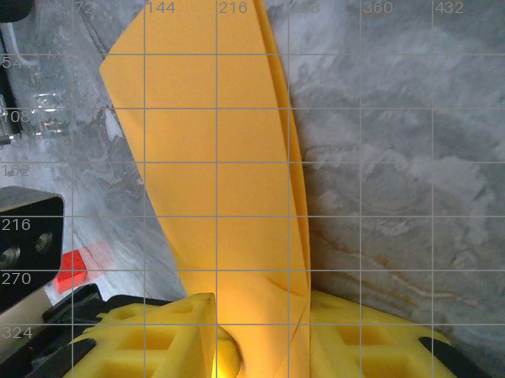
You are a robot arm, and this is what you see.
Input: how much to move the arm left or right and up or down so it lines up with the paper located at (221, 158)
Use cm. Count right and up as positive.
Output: [-1.2, 3.7]
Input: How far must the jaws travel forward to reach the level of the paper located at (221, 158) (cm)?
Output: 2.8
